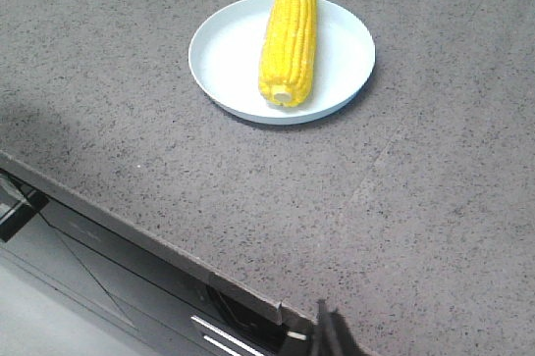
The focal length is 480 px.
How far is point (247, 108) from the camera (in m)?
0.460
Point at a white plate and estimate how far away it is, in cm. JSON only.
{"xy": [226, 46], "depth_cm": 50.6}
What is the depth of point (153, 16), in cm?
54.0
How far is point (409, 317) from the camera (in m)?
0.355
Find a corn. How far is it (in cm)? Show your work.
Location: (287, 62)
Endpoints: (263, 48), (314, 53)
Size in the image = sqrt((314 - 263)^2 + (53 - 48)^2) = 51 px
Actual size ≈ 4.9 cm
Distance = focal length * actual size / size in the image = 480 * 4.9 / 51 = 46.1 cm
